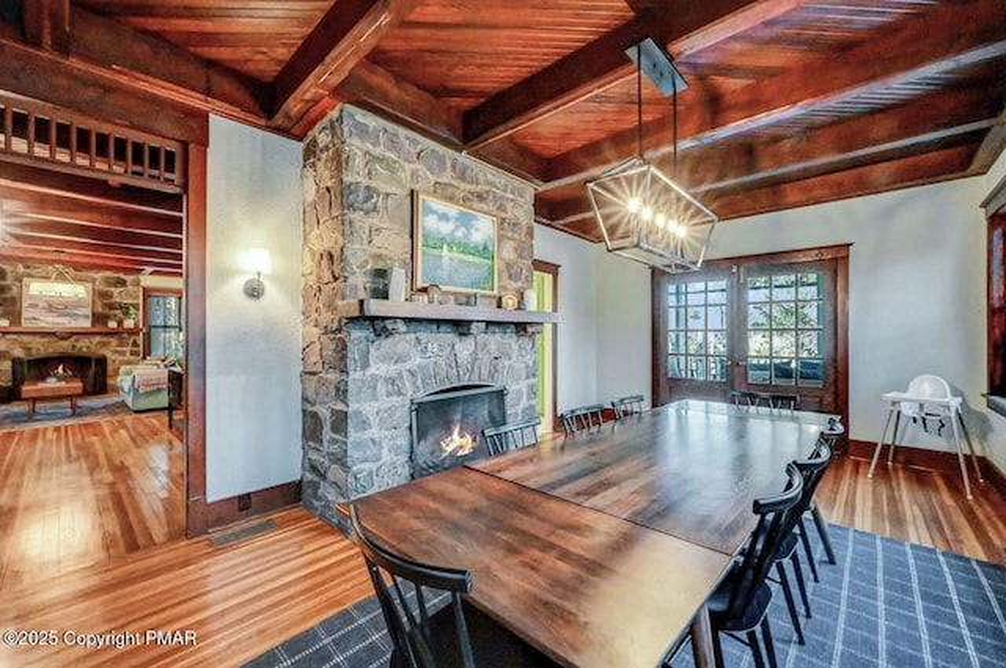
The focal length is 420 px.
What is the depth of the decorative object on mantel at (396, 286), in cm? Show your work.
Endpoints: (397, 266), (396, 301)
Real size ≈ 23.2 cm
Size in the image = √((397 - 396)² + (301 - 266)²) = 35 px
Distance from the camera = focal length · real size / size in the image = 420 · 23.2 / 35 = 278.4 cm
